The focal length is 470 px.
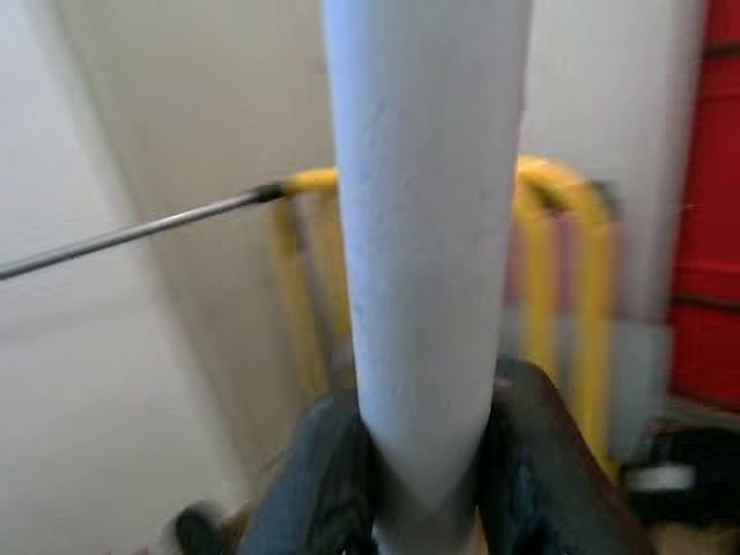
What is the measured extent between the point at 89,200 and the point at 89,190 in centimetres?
1.6

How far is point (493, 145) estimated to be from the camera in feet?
0.17

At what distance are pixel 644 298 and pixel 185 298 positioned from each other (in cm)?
79.0

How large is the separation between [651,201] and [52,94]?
97.6cm

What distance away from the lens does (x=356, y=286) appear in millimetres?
64

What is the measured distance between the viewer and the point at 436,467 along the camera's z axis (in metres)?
0.07

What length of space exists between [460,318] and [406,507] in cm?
3.6

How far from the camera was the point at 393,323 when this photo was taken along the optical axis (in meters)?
0.06

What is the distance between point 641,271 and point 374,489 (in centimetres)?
97.2

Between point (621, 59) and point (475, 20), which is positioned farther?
point (621, 59)

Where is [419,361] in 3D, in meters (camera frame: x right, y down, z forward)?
(0.007, 0.012, 0.063)

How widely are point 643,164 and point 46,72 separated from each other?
95.0cm

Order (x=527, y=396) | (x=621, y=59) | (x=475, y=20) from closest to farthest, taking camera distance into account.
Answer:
(x=475, y=20) < (x=527, y=396) < (x=621, y=59)

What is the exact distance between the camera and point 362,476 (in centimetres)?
6.9

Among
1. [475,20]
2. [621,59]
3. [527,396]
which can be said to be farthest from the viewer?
[621,59]

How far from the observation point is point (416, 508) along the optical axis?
76mm

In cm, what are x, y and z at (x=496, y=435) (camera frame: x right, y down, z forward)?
(1.9, 2.5, 7.2)

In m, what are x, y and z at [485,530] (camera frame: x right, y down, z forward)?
(0.018, 0.040, 0.073)

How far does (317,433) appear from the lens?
68 mm

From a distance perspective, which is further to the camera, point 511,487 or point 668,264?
point 668,264

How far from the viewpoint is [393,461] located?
0.07 metres

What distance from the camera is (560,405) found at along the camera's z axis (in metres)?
0.07
